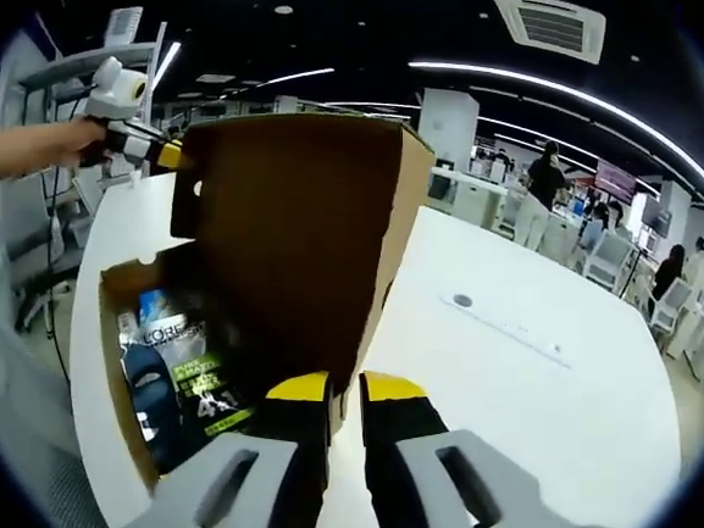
The depth of the point at x=168, y=409 is 13 cm.
In camera coordinates, the point at x=547, y=242 has a depth of 216 cm.
Relative to the camera, the point at x=533, y=392 sits at a depth of 25 cm.
Of the two, the point at x=449, y=196 and the point at x=355, y=434, the farther is the point at x=449, y=196.
The camera is separated from the point at x=393, y=109 by 534 cm.
The depth at the point at x=184, y=99 is 433 cm.
